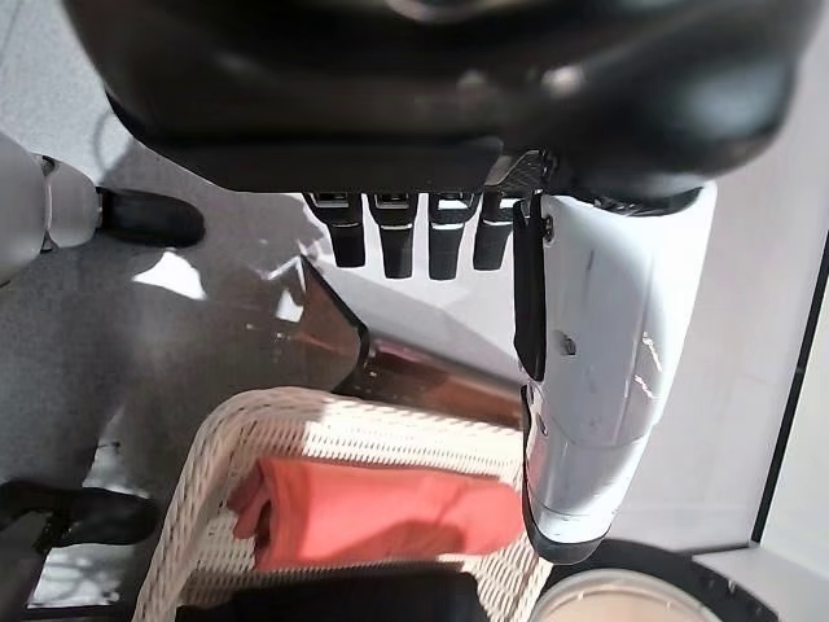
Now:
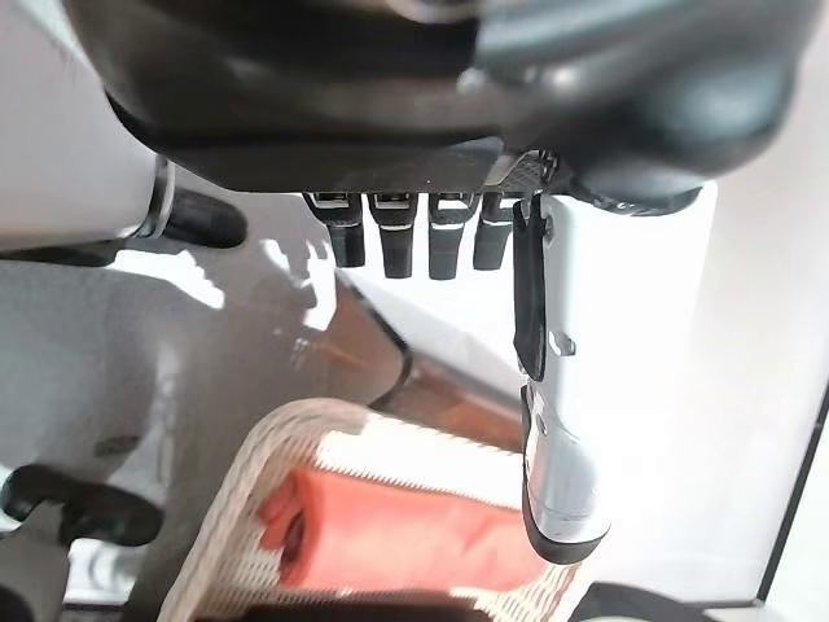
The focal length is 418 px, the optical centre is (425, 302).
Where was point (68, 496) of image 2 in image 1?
[54, 506]
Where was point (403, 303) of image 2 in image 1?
[375, 289]
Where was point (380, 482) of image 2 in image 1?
[350, 463]
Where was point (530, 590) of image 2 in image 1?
[511, 551]
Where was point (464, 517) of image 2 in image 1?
[439, 488]
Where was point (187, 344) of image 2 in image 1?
[158, 346]
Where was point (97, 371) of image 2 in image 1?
[69, 381]
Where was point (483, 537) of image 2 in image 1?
[459, 506]
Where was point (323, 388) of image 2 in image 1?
[302, 378]
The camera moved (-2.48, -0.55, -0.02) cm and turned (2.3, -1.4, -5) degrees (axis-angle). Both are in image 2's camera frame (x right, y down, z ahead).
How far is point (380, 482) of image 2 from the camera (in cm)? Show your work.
In image 1: (350, 463)
Lens distortion: small
Without the rotation = (350, 463) rotated by (-2.3, 1.4, 5) degrees = (345, 475)
Disparity in x = 345 - 380 = -35 px
Pixels from centre = 345 - 425 = -80 px
Depth = (focal length · move right - pixels from centre · move ahead) / disparity = (418 · (-2.48) - (-80) · (-0.02)) / (-35) = (-1036.64 - 1.6) / (-35) = -1038.24 / (-35) = 29.7 cm
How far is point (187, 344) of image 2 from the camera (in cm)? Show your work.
In image 1: (158, 346)
Lens distortion: small
Without the rotation = (158, 346) rotated by (-2.3, 1.4, 5) degrees = (168, 339)
Disparity in x = 168 - 187 = -19 px
Pixels from centre = 168 - 425 = -257 px
Depth = (focal length · move right - pixels from centre · move ahead) / disparity = (418 · (-2.48) - (-257) · (-0.02)) / (-19) = (-1036.64 - 5.14) / (-19) = -1041.78 / (-19) = 54.8 cm
